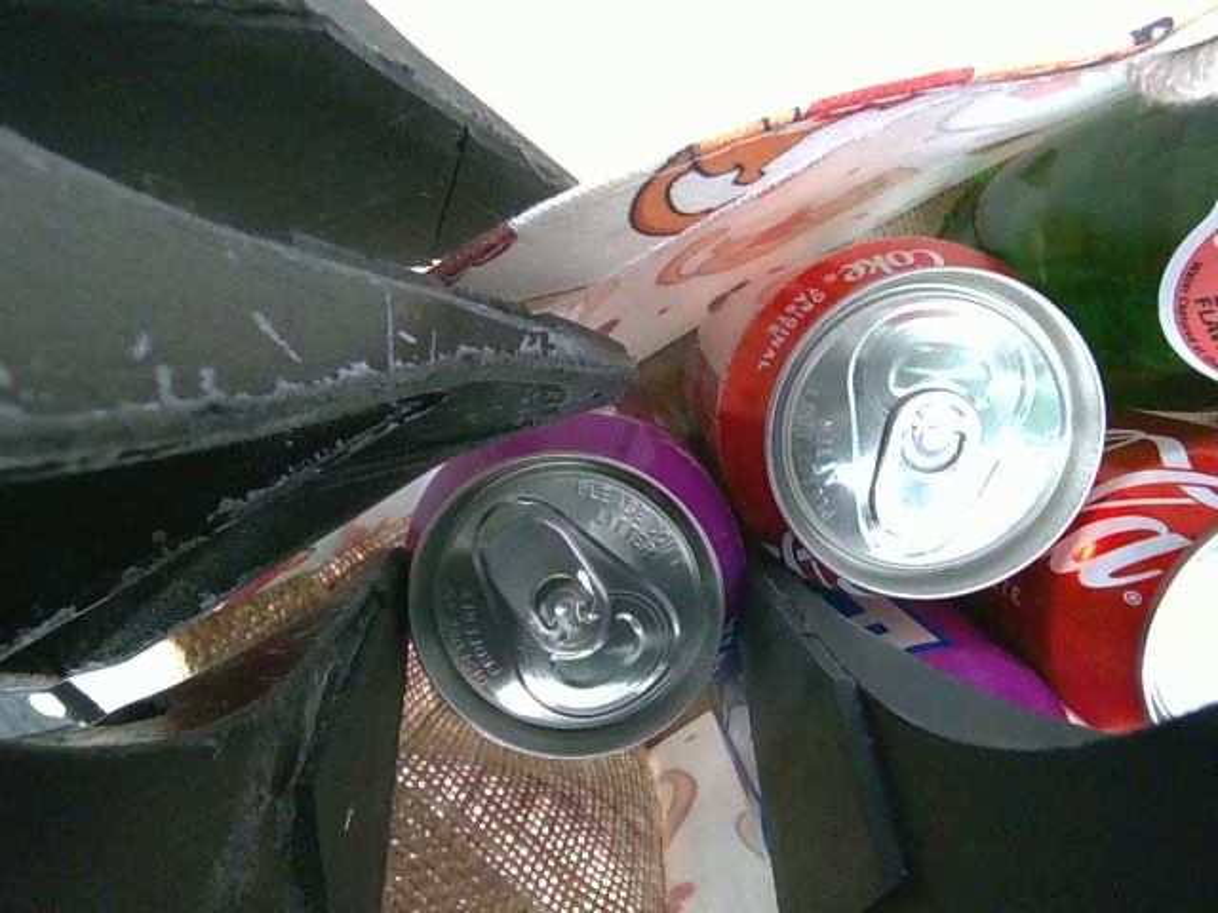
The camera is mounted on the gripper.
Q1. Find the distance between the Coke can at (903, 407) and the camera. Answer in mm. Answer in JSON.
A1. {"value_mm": 115}

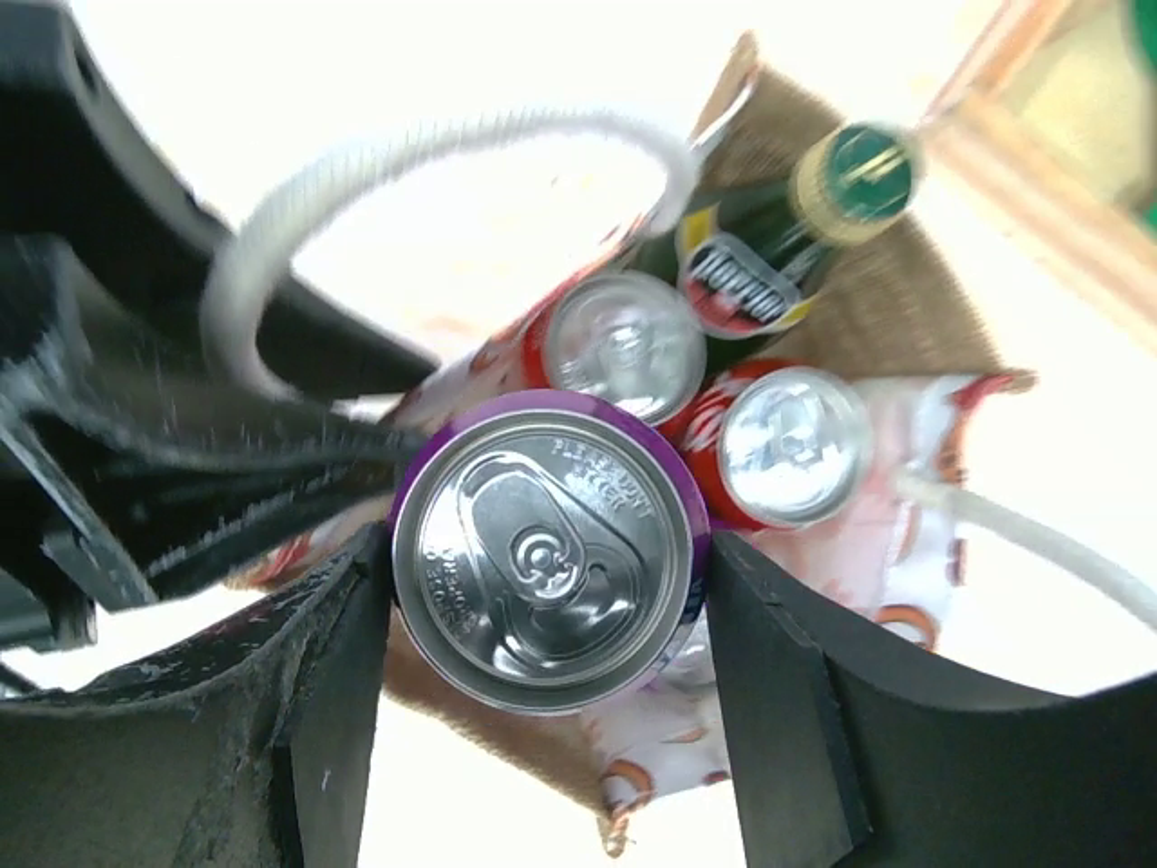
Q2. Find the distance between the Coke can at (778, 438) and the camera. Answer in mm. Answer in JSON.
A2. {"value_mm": 245}

